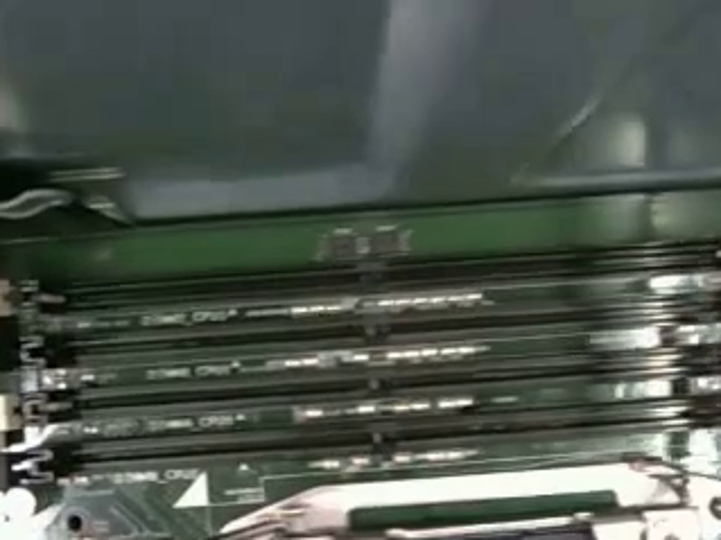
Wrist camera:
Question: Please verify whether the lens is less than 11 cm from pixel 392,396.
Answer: No.

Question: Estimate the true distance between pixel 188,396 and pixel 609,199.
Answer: About 9.0 cm.

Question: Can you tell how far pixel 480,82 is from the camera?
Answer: About 11.1 cm.

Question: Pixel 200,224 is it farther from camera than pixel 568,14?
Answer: Yes.

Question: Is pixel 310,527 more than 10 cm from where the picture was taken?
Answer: Yes.

